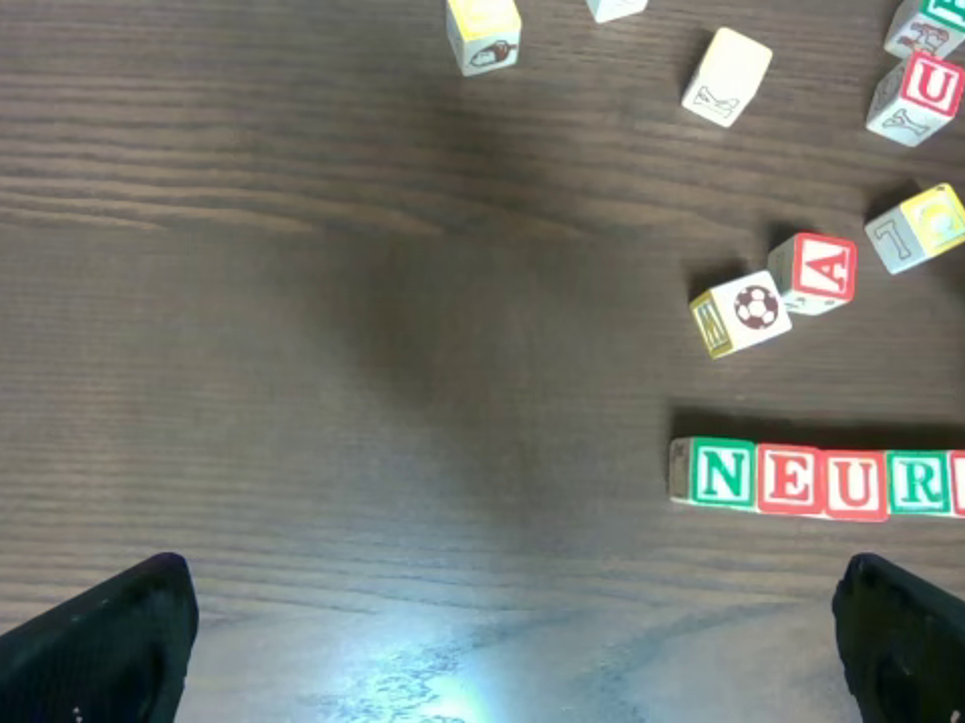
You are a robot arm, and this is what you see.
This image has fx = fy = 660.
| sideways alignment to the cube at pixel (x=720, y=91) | Right: 105 millimeters |
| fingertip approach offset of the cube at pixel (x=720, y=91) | 281 millimeters |
